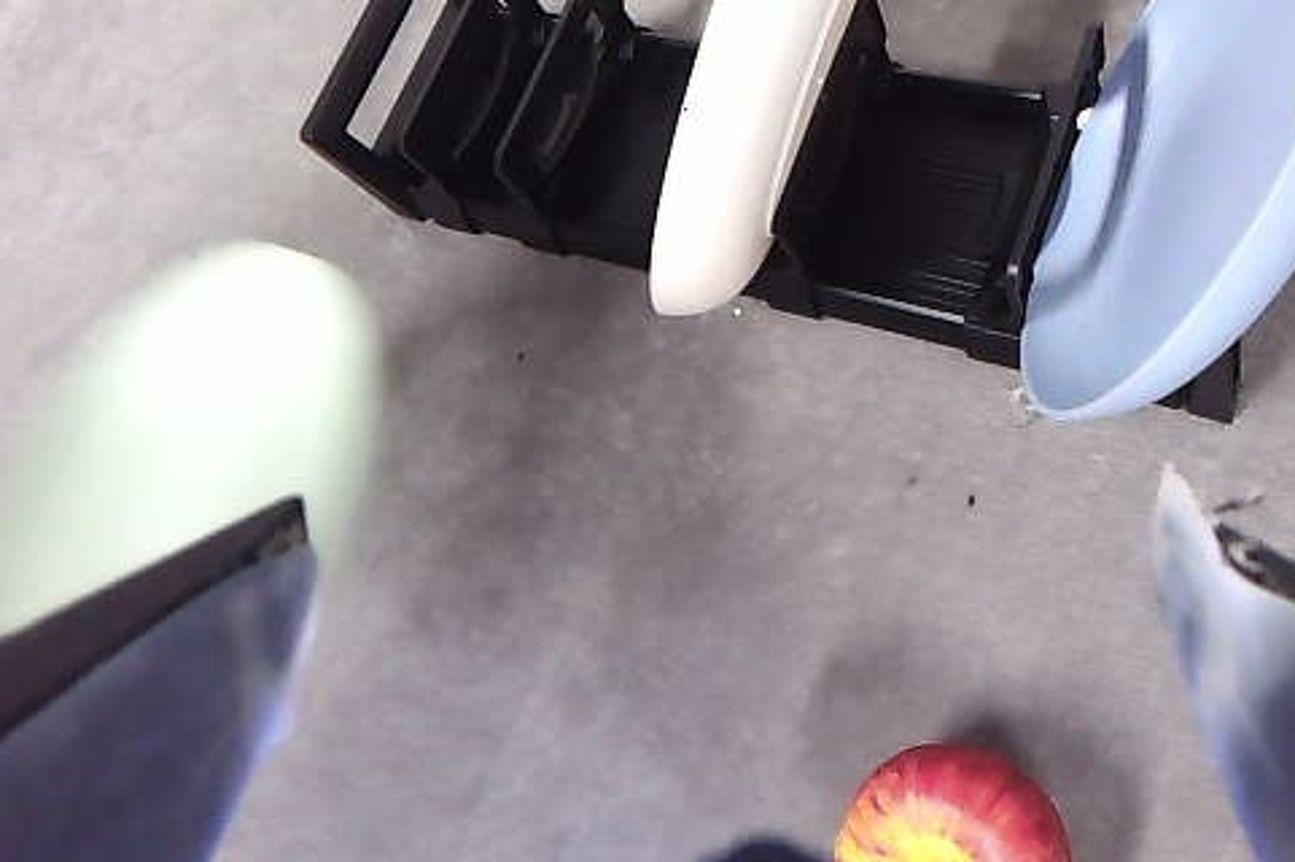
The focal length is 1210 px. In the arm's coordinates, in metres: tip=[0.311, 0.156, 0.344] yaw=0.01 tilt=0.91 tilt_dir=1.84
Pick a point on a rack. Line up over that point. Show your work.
Rack: pixel (916, 195)
Spot straight below the gripper: (1036, 821)
Error right in the image ≈ -0.023 m
Error up in the image ≈ 0.241 m
Image right, in the arm's axes = (cos(yaw), sin(yaw)) = (cos(0.01), sin(0.01)) = (1.000, 0.010)
Image up, in the arm's axes = (-sin(yaw), cos(yaw)) = (-0.010, 1.000)
Move = error right × image right + error up × image up = -0.023 × (1.000, 0.010) + 0.241 × (-0.010, 1.000) = (-0.025, 0.241) m
Target = tip + move = (0.311, 0.156) + (-0.025, 0.241) = (0.286, 0.397) m
Length of the move = √((-0.025)² + 0.241²) = 0.242 m
Lined up already (within 0.02 m)? 0.242 ≥ 0.02, so no
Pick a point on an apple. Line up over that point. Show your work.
Apple: pixel (951, 849)
Spot straight below the gripper: (1036, 821)
Error right in the image ≈ 0.027 m, ignoring height (the point only appears left of the landing spot because of the viewpoint)
Error up in the image ≈ -0.035 m
Image right, in the arm's axes = (cos(yaw), sin(yaw)) = (cos(0.01), sin(0.01)) = (1.000, 0.010)
Image up, in the arm's axes = (-sin(yaw), cos(yaw)) = (-0.010, 1.000)
Move = error right × image right + error up × image up = 0.027 × (1.000, 0.010) + (-0.035) × (-0.010, 1.000) = (0.027, -0.035) m
Target = tip + move = (0.311, 0.156) + (0.027, -0.035) = (0.338, 0.121) m
Length of the move = √(0.027² + (-0.035)²) = 0.044 m
Lined up already (within 0.02 m)? 0.044 ≥ 0.02, so no
